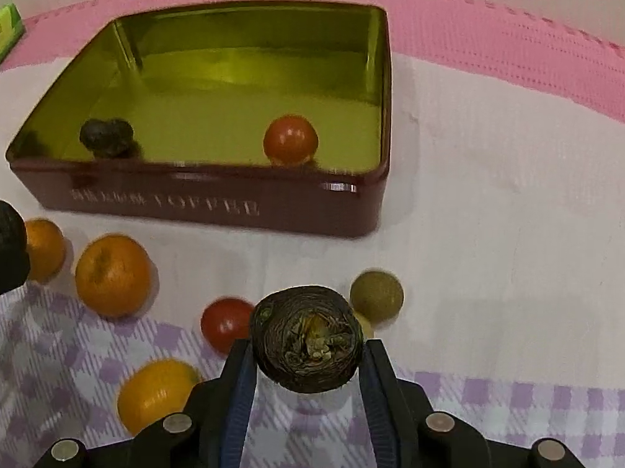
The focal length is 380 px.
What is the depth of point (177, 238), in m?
0.205
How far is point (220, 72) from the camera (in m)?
0.275
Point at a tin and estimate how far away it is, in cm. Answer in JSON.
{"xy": [210, 205], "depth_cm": 19.0}
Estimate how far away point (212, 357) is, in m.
0.173
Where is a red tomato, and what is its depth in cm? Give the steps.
Location: (226, 324)
Opposite edges: (204, 340), (251, 303)
Size in the image = sqrt((251 - 204)**2 + (340 - 303)**2) = 60 px
True size ~ 2.6 cm
Distance from the camera = focal length * true size / size in the image = 380 * 2.6 / 60 = 16.5 cm
